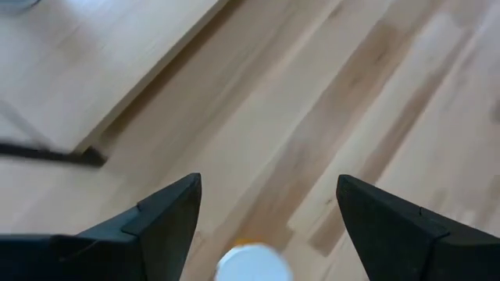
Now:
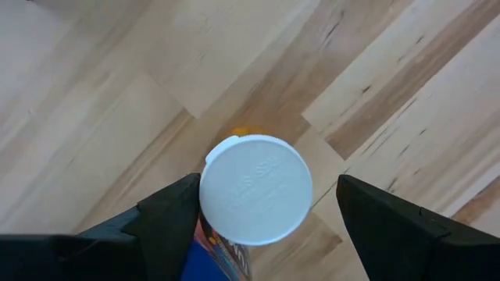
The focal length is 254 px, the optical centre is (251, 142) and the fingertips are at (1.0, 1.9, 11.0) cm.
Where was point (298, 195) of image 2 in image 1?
out of view
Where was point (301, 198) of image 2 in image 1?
out of view
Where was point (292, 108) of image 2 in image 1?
[279, 219]
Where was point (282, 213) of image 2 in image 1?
out of view
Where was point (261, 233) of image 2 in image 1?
out of view
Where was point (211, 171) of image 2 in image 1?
[220, 278]
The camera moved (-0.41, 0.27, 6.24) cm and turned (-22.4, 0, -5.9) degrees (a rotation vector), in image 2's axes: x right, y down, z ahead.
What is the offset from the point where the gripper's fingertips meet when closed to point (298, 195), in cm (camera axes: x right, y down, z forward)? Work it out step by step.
Same point in image 1: out of view, so can't triangulate
Depth ≈ 9.5 cm
Right of the camera = (x − centre x) × depth / focal length = (298 − 251) × 9.5 / 254 = 1.8 cm
Down from the camera = (y − centre y) × depth / focal length = (195 − 142) × 9.5 / 254 = 2.0 cm
From the fingertips = (right, down, depth) − fingertips = (1.8, 2.0, 9.5) − (1.0, 1.9, 11.0) = (0.8, 0.1, -1.5) cm
Is that point where the fingertips would close? yes
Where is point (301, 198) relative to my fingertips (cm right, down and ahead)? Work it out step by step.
Same point in image 1: out of view, so can't triangulate
Depth ≈ 9.5 cm
Right of the camera = (x − centre x) × depth / focal length = (301 − 251) × 9.5 / 254 = 1.9 cm
Down from the camera = (y − centre y) × depth / focal length = (198 − 142) × 9.5 / 254 = 2.1 cm
From the fingertips = (right, down, depth) − fingertips = (1.9, 2.1, 9.5) − (1.0, 1.9, 11.0) = (0.9, 0.2, -1.5) cm
Is that point where the fingertips would close? yes
